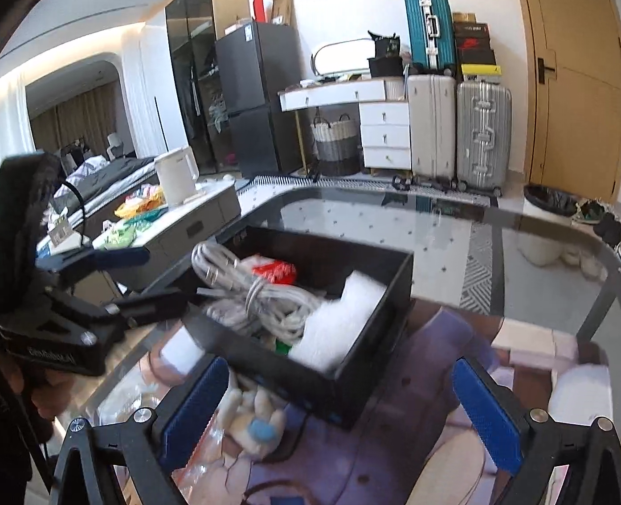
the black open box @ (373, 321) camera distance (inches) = 6
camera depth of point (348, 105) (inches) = 82
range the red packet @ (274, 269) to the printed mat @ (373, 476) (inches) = 7
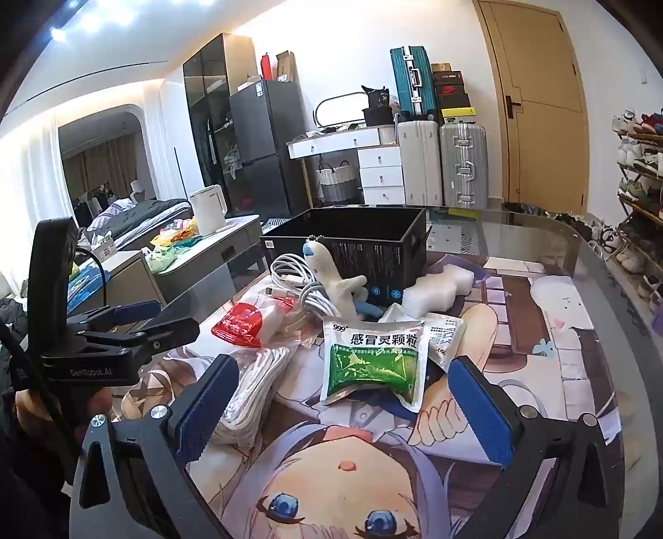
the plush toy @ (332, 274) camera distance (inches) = 9
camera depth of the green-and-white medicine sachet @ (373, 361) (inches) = 7
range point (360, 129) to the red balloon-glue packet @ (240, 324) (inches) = 77
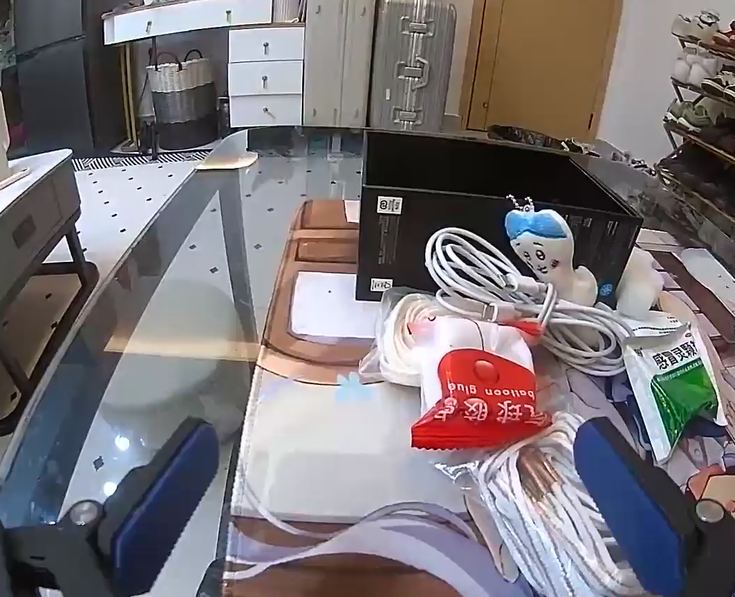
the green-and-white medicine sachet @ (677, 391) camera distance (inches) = 7
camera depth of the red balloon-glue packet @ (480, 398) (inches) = 6
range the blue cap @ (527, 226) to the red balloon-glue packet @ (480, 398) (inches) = 4
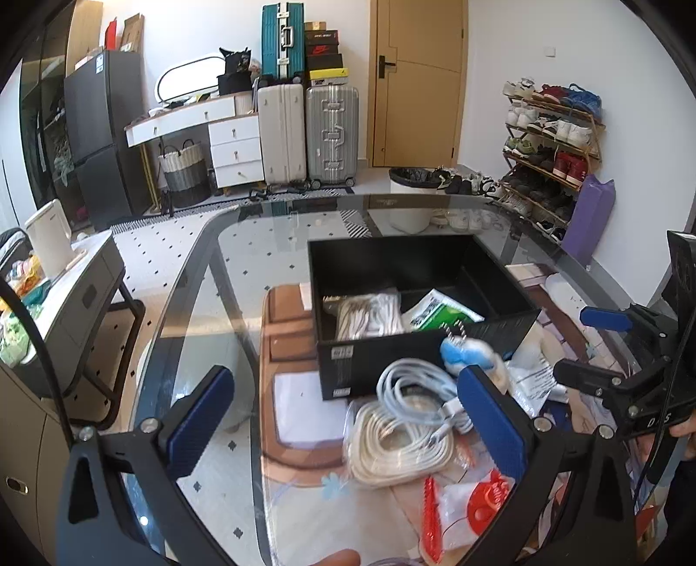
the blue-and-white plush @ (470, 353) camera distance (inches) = 6
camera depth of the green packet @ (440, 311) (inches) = 10
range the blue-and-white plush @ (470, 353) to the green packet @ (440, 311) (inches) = 4
